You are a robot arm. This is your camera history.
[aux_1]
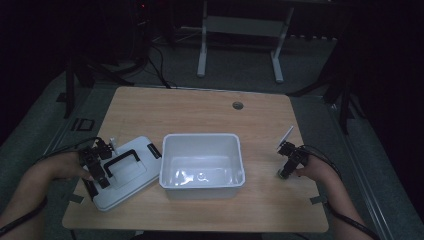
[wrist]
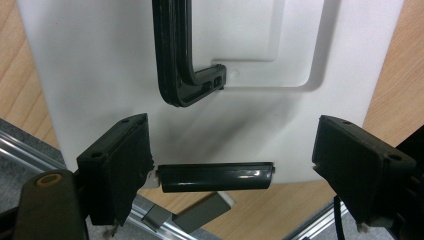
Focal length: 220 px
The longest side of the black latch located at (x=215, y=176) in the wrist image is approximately 66 mm.
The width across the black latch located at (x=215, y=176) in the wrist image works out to 16 mm.
